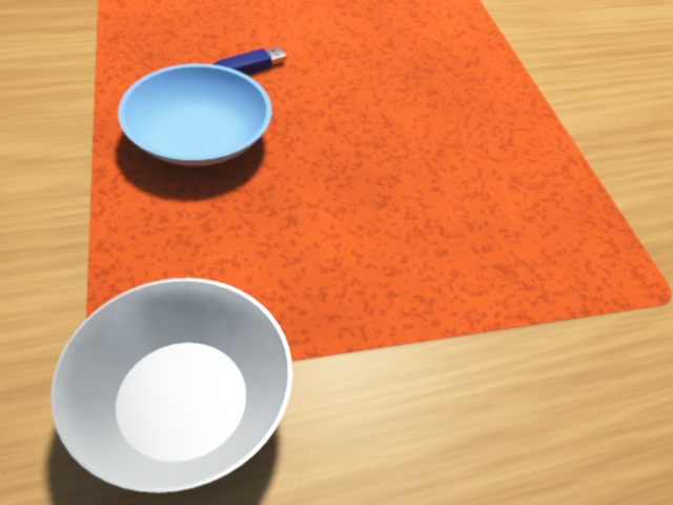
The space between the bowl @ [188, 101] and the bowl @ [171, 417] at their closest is 3.4 inches.
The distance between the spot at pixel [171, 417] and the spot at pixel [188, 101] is 8.3 inches.
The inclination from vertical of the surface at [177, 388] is 90 degrees.
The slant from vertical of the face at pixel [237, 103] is 48 degrees.
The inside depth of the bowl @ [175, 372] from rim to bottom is 1.0 inches.
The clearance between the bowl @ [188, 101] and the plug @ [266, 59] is 0.7 inches.
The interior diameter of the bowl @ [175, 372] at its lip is 3.6 inches.
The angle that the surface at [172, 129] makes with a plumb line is 90 degrees.
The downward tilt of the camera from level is 51 degrees.
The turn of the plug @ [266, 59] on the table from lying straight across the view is 32 degrees.
